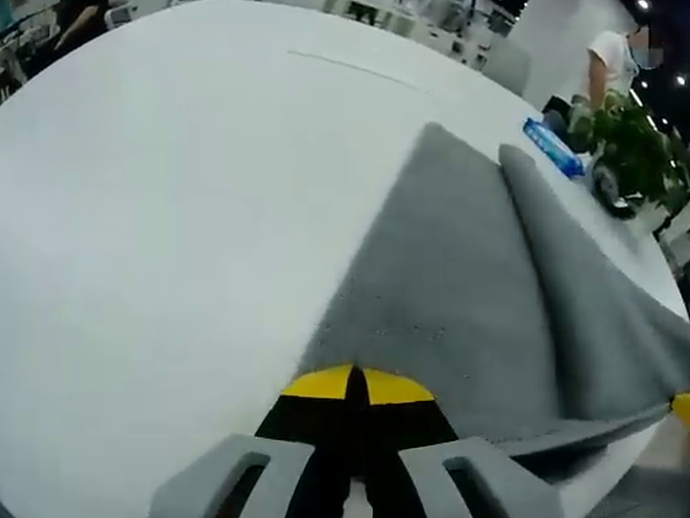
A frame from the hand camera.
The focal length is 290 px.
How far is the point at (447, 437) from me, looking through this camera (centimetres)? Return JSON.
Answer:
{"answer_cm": 6.4}
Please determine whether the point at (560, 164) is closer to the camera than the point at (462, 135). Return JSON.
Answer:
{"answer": false}
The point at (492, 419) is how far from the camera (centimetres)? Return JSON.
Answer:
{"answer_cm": 12.0}
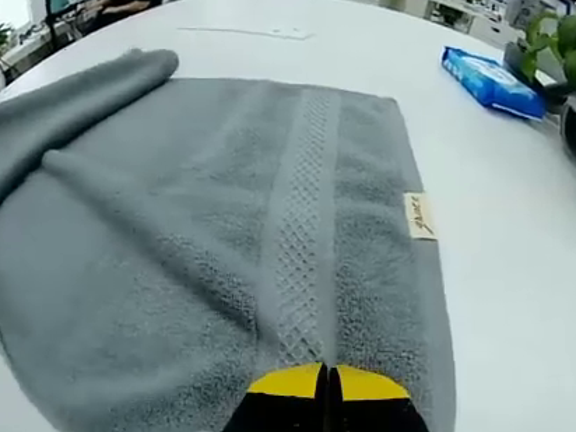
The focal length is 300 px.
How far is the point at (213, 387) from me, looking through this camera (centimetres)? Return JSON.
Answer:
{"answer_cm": 10.3}
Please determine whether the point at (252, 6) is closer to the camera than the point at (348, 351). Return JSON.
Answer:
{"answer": false}
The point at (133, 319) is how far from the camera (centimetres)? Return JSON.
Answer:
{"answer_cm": 12.0}
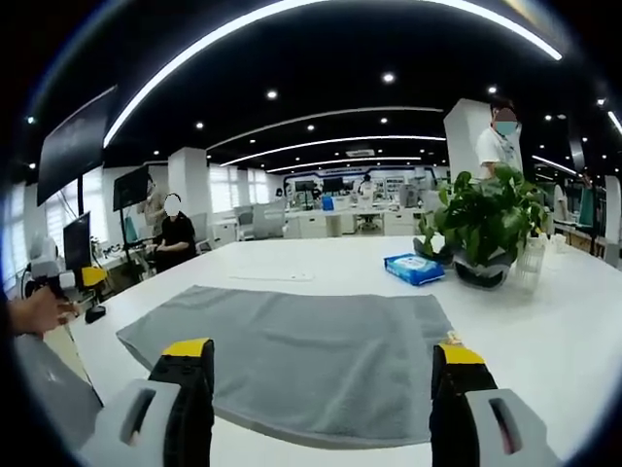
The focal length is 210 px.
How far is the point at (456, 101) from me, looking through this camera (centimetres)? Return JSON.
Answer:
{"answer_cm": 246.8}
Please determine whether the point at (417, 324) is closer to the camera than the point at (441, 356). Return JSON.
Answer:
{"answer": false}
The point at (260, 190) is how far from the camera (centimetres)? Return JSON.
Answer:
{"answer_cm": 572.8}
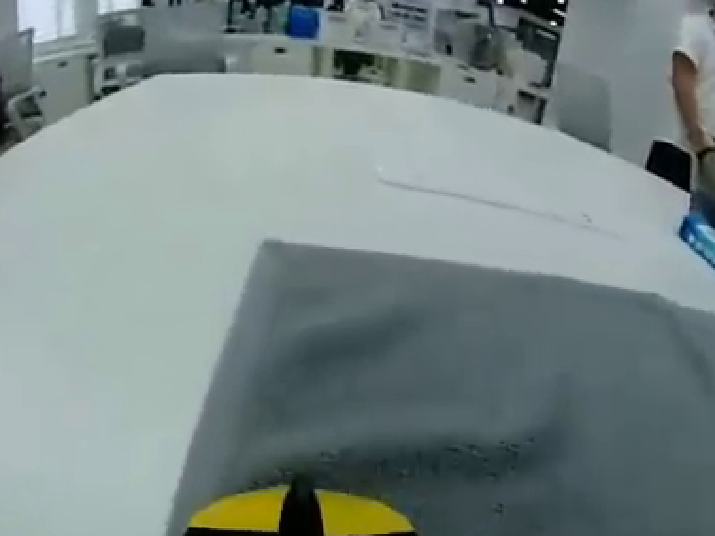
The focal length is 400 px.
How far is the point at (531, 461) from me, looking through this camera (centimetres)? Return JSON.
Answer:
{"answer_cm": 13.4}
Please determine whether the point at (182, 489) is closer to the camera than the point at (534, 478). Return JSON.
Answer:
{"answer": true}
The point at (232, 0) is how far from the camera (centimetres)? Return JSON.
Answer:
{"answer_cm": 437.3}
